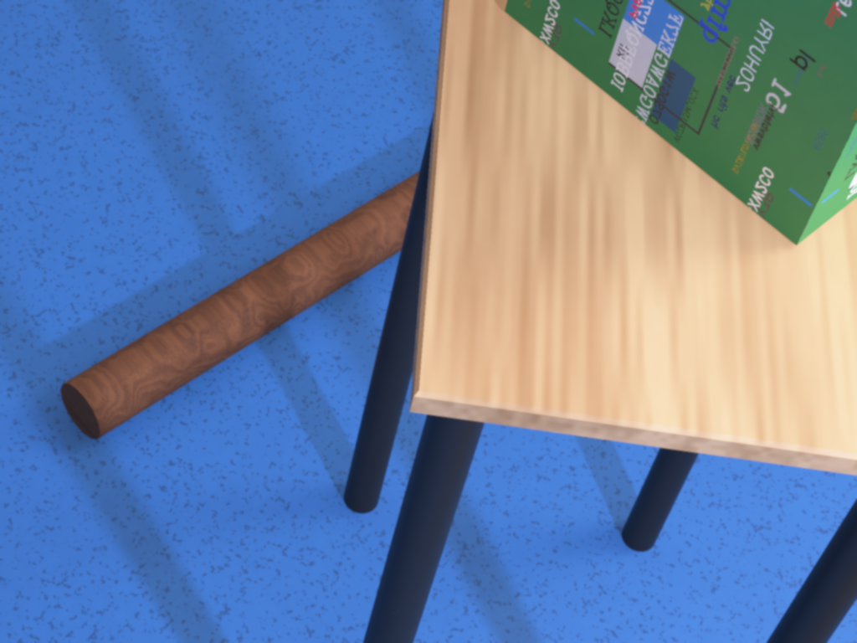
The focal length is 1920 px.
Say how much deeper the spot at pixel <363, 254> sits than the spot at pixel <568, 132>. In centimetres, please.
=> About 31.6cm.
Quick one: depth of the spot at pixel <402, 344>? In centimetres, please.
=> About 65.6cm.
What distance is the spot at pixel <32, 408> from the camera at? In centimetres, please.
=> About 74.7cm.
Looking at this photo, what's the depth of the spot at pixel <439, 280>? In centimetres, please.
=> About 44.3cm.
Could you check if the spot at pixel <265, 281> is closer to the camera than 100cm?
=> Yes.
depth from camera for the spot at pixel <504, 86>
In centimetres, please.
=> About 48.4cm.
